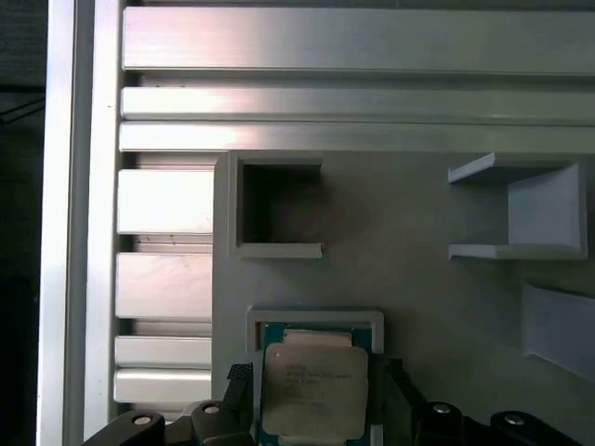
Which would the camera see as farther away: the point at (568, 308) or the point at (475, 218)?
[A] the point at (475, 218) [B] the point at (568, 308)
A
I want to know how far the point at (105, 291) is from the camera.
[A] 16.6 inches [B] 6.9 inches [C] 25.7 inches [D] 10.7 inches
B
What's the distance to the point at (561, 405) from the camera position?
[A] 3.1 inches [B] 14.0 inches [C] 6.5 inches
C
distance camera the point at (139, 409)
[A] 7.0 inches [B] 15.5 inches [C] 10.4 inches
A
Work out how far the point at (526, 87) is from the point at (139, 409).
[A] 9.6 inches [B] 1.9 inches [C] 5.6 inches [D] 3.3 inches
A
